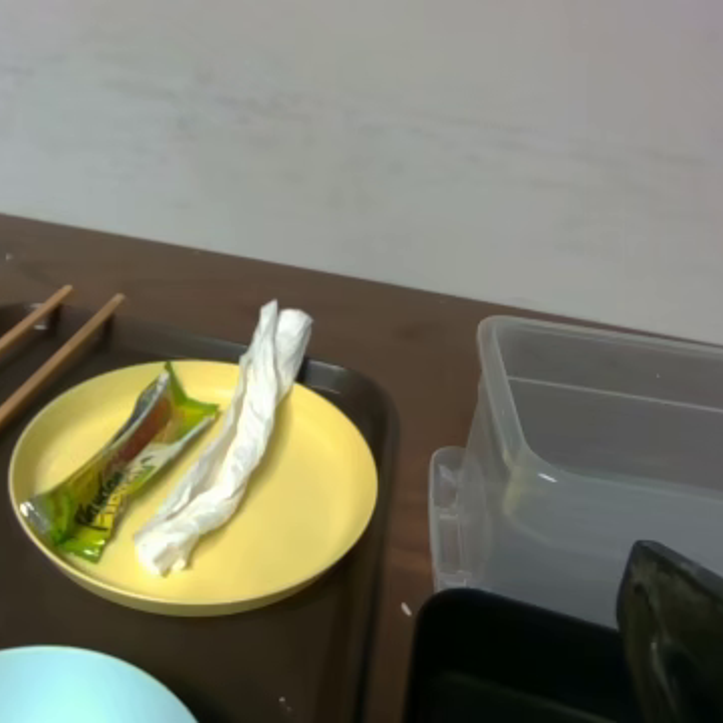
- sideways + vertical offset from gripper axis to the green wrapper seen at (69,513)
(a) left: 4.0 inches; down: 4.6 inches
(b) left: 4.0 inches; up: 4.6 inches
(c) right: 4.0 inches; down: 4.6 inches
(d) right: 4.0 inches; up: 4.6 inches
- (a) left: 4.0 inches; down: 4.6 inches
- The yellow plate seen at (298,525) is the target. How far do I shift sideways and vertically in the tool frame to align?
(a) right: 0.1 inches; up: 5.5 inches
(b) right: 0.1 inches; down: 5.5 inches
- (b) right: 0.1 inches; down: 5.5 inches
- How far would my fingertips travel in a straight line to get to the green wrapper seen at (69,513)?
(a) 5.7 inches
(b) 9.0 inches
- (b) 9.0 inches
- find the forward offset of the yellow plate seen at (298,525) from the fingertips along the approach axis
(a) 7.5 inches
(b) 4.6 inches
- (a) 7.5 inches
